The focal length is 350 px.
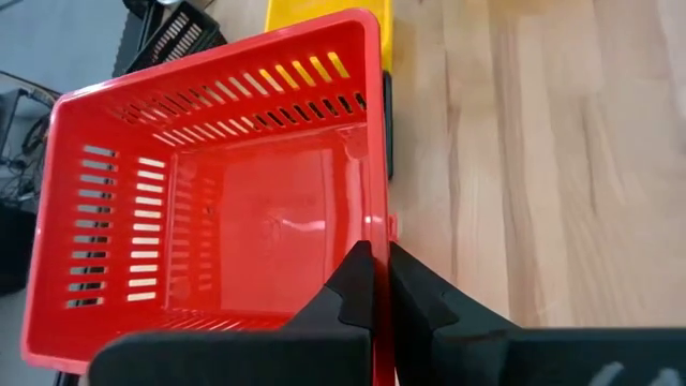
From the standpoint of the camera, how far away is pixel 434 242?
33.2 centimetres

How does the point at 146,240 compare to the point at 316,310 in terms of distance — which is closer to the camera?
the point at 316,310

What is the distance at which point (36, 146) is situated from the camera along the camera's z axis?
2.27 metres

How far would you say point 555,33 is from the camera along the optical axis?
342 millimetres

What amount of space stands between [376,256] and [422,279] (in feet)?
0.06

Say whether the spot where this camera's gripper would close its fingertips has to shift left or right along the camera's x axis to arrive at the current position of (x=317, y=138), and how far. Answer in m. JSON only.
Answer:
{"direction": "left", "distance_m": 0.024}

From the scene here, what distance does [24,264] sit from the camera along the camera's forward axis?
2000 millimetres

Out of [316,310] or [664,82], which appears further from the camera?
[664,82]

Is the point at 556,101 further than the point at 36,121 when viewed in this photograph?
No

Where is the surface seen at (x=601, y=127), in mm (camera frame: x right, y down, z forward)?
(227, -61, 305)

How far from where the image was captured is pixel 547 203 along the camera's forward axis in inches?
12.01

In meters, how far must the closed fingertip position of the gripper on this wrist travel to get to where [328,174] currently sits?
0.07

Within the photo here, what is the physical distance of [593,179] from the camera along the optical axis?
296 mm

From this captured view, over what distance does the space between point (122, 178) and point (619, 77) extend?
39.8cm

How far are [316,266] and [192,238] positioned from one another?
3.03 inches

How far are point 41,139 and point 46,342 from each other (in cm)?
287.0

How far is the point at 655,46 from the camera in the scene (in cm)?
30.6

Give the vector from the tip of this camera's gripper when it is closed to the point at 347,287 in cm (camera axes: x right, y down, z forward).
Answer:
(-1.0, 0.0, -3.8)

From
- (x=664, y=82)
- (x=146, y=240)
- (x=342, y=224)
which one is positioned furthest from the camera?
(x=664, y=82)

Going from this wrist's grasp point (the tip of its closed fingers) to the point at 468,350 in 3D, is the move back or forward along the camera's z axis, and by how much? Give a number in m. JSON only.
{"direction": "back", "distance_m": 0.065}

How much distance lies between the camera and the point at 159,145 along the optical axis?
0.19 meters

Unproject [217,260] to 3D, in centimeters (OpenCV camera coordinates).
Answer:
(-6.9, 3.4, 18.6)

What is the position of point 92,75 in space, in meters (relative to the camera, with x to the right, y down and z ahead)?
(-1.640, -0.783, 2.226)

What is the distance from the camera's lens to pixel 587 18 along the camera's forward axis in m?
0.33

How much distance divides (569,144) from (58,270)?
1.228 feet

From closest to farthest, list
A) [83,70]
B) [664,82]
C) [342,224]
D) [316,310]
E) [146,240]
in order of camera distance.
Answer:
[316,310], [342,224], [146,240], [664,82], [83,70]

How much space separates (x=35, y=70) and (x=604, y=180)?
3.49 m
